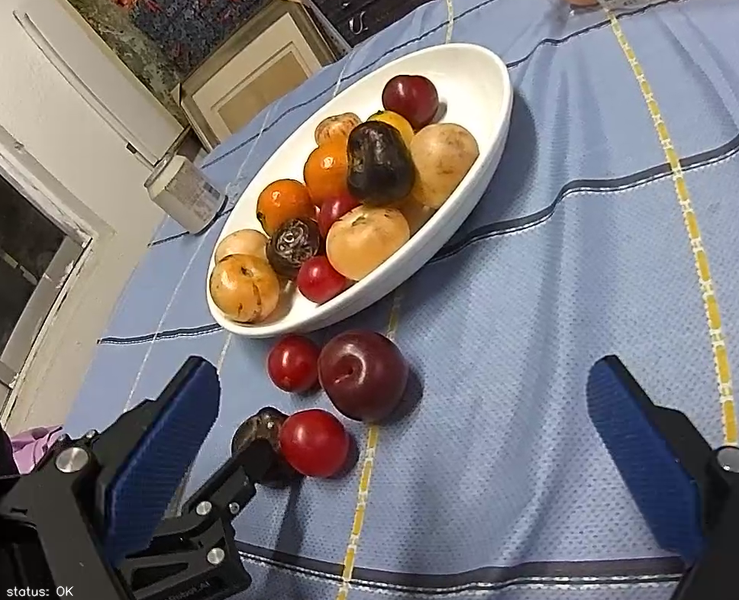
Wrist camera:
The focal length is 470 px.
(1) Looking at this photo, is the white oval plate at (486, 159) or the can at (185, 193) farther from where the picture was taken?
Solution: That would be the can.
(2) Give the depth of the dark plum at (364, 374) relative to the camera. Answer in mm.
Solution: Maybe 192 mm.
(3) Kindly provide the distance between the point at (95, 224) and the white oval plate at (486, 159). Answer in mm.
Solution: They're about 1506 mm apart.
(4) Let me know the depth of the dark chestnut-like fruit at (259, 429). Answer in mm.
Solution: Looks like 232 mm.
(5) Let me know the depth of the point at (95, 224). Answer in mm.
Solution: Depth: 1352 mm.
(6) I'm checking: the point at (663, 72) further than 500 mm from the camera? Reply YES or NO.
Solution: NO
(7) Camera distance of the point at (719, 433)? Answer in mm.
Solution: About 116 mm.
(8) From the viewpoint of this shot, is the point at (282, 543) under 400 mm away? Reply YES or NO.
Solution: YES
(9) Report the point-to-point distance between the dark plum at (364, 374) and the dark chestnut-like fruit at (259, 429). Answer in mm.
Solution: Looks like 78 mm.
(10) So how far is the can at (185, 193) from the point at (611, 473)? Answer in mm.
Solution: About 505 mm apart.
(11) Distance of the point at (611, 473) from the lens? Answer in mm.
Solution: Looks like 136 mm.
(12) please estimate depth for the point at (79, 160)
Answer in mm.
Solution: Somewhere near 1294 mm.
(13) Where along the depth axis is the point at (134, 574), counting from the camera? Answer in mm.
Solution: About 139 mm.
